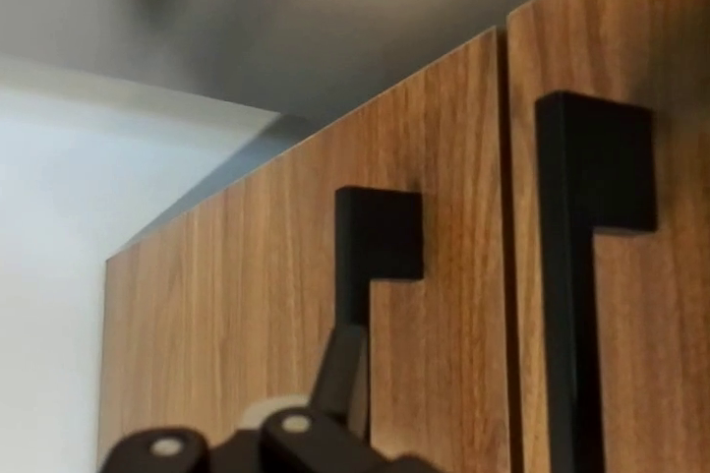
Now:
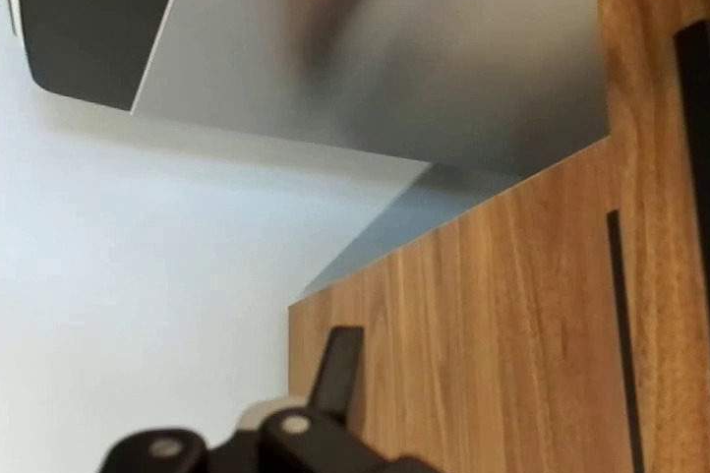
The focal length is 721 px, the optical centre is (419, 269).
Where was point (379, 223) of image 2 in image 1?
[218, 174]
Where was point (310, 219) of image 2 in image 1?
[138, 166]
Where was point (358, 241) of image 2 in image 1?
[193, 192]
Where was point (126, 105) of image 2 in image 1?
out of view
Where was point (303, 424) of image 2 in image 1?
on the gripper
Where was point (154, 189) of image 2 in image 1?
out of view
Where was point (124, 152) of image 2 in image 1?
out of view
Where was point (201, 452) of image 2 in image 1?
on the gripper
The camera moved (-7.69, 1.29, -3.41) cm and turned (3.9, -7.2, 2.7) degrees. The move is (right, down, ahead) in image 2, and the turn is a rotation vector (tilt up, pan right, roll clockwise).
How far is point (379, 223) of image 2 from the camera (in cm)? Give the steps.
In image 1: (218, 174)
Lens distortion: small
Without the rotation = (218, 174) rotated by (-3.9, 7.2, -2.7) degrees = (311, 233)
Parallax in x = 311 - 379 = -68 px
Pixels from centre = 311 - 419 = -108 px
Depth = (focal length * move right - pixels from centre * move ahead) / parallax = (721 * (-7.69) - (-108) * (-3.41)) / (-68) = (-5544.49 - 368.28) / (-68) = -5912.77 / (-68) = 87.0 cm
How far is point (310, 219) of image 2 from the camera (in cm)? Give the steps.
In image 1: (138, 166)
Lens distortion: small
Without the rotation = (138, 166) rotated by (-3.9, 7.2, -2.7) degrees = (236, 229)
Parallax in x = 236 - 310 = -74 px
Pixels from centre = 236 - 419 = -183 px
Depth = (focal length * move right - pixels from centre * move ahead) / parallax = (721 * (-7.69) - (-183) * (-3.41)) / (-74) = (-5544.49 - 624.03) / (-74) = -6168.52 / (-74) = 83.4 cm
